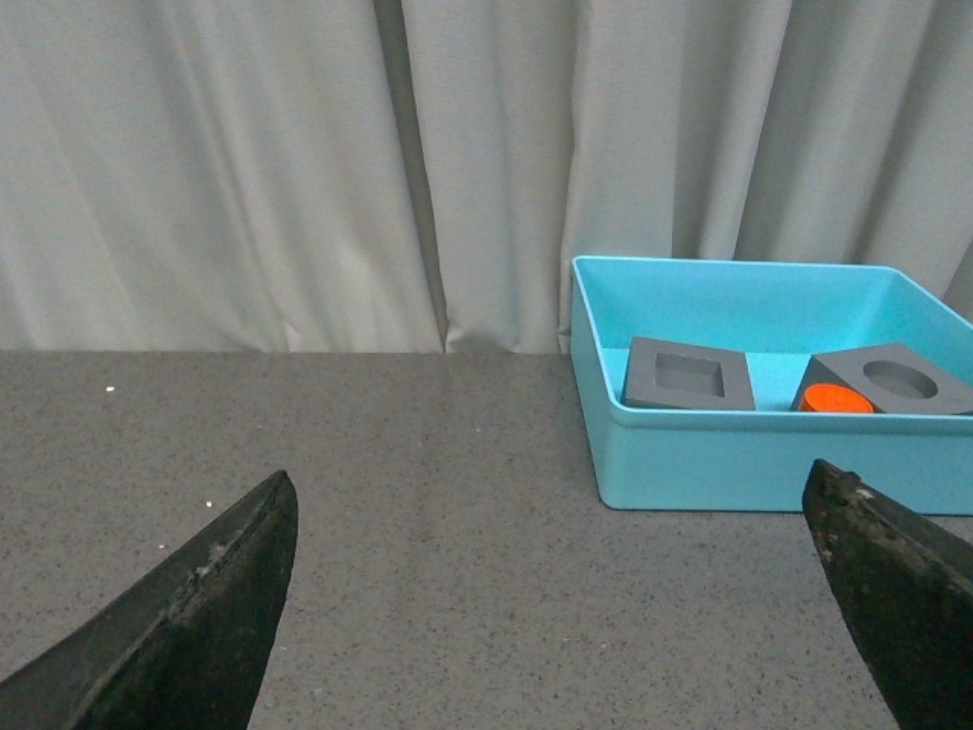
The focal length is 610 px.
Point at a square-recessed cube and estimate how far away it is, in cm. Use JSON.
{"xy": [671, 373], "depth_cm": 47.3}
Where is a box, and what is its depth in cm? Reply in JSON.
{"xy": [762, 447], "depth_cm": 40.5}
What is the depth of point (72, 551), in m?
0.412
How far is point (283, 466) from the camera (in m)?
0.486
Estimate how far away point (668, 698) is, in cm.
33.8
